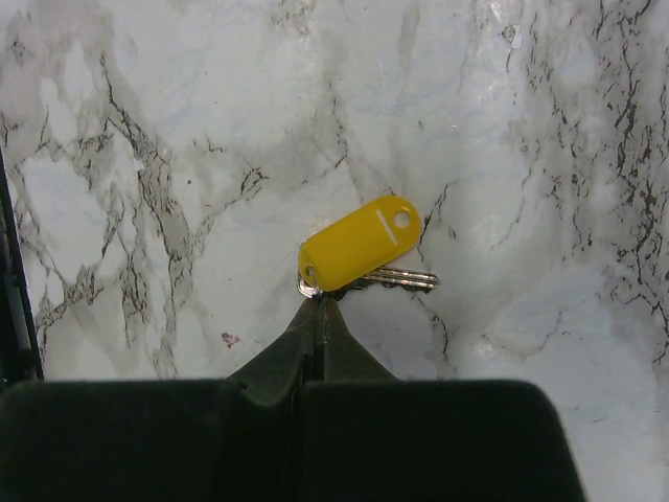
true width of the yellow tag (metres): 0.02
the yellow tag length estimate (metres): 0.05
